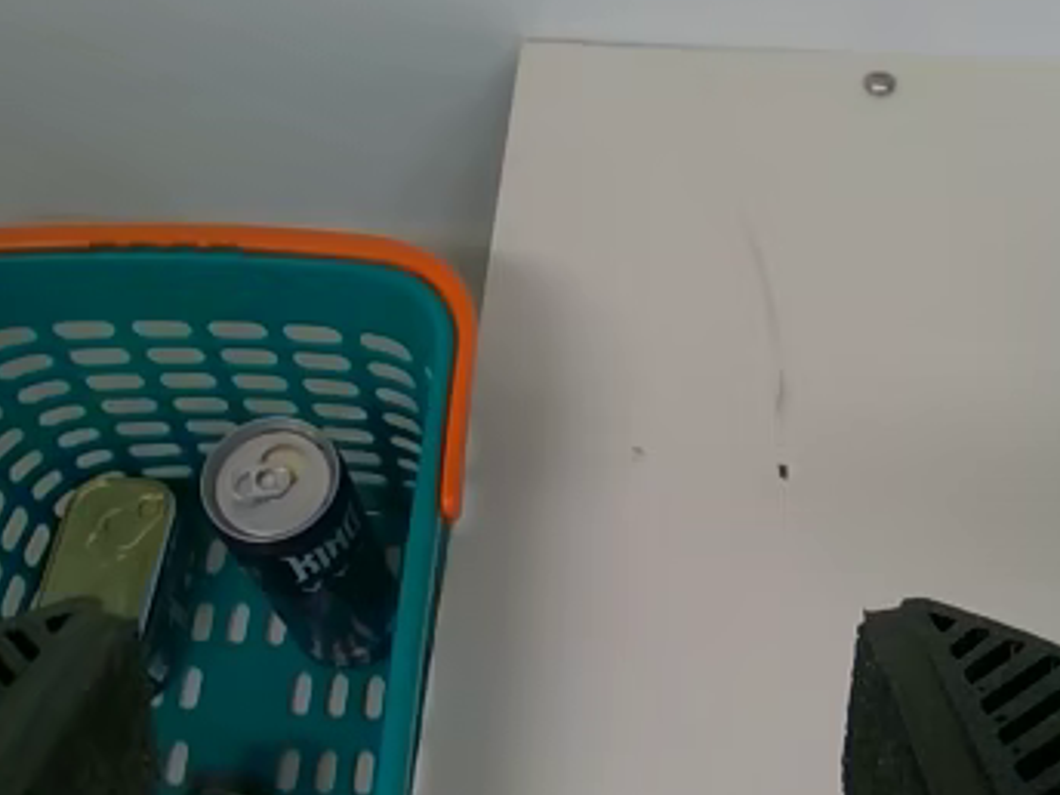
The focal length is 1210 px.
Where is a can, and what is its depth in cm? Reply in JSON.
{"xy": [278, 494], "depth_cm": 46.6}
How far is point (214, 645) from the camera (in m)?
0.60
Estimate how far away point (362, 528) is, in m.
0.50
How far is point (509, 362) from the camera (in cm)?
50.3
